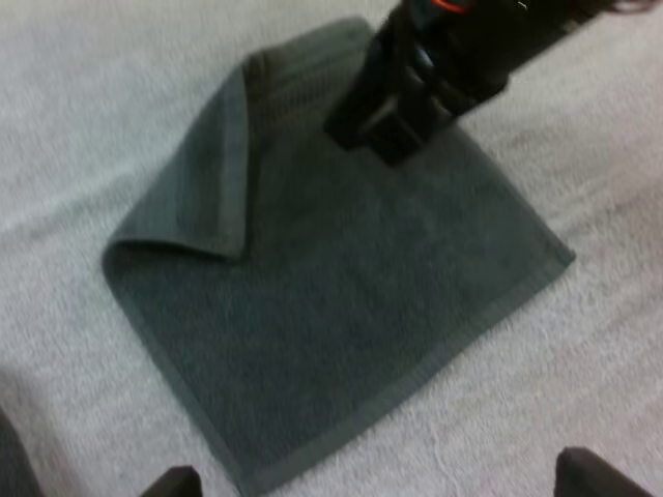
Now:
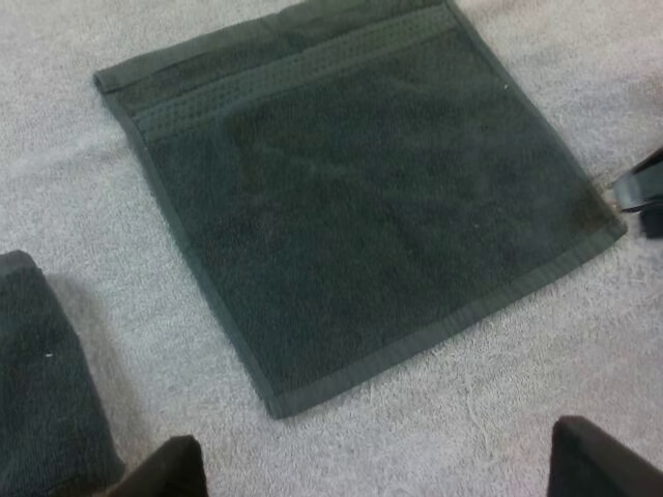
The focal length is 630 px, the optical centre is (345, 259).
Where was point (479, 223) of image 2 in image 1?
[429, 263]
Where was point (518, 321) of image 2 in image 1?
[477, 361]
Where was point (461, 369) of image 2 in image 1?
[425, 418]
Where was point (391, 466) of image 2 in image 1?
out of view
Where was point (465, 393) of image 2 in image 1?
[432, 443]
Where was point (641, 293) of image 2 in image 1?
[594, 320]
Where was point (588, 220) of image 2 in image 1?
[536, 250]
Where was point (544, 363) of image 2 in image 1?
[507, 402]
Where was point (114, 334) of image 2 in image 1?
[57, 423]
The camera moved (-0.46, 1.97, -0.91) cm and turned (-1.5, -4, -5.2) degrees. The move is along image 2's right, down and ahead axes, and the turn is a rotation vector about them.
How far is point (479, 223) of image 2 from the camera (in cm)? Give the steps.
Match in image 1: (429, 263)
Lens distortion: small
Corrected for the turn = (429, 263) rotated by (1.5, 4, 5.2) degrees = (474, 256)
Shift in y = 256 - 223 = 33 px
Pixels from centre = 256 - 259 = -3 px
Depth = (focal length · move down - pixels from centre · move ahead) / shift = (630 · 1.97 - (-3) · (-0.91)) / 33 = (1241.1 - 2.73) / 33 = 1238.37 / 33 = 37.5 cm
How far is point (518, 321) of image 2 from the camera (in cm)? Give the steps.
Match in image 1: (477, 361)
Lens distortion: small
Corrected for the turn = (477, 361) rotated by (1.5, 4, 5.2) degrees = (514, 359)
Shift in y = 359 - 321 = 38 px
Pixels from centre = 359 - 259 = 100 px
Depth = (focal length · move down - pixels from centre · move ahead) / shift = (630 · 1.97 - 100 · (-0.91)) / 38 = (1241.1 - (-91)) / 38 = 1332.1 / 38 = 35.1 cm
